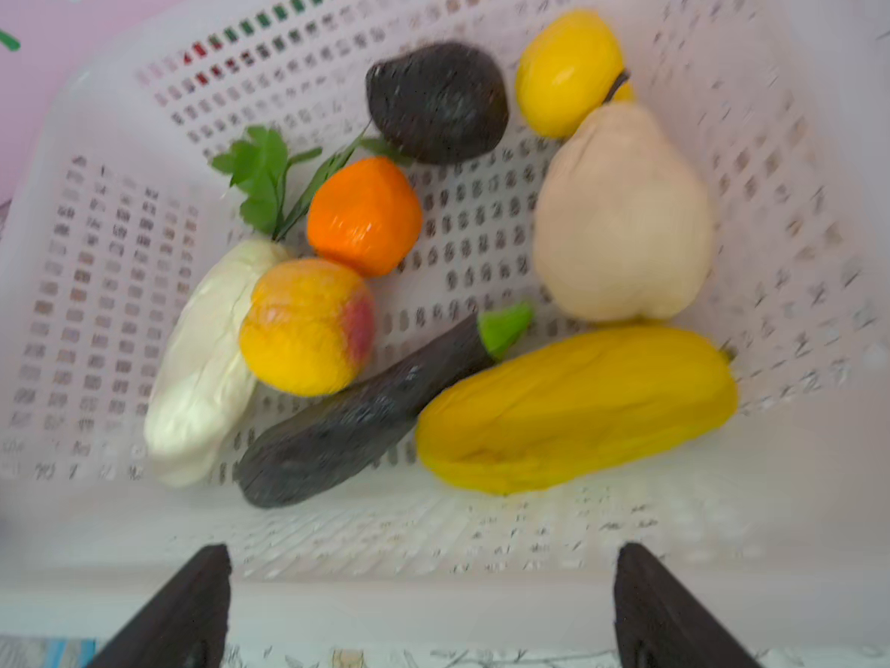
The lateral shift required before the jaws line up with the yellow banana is 58mm right.
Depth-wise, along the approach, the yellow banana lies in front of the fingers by 85mm.
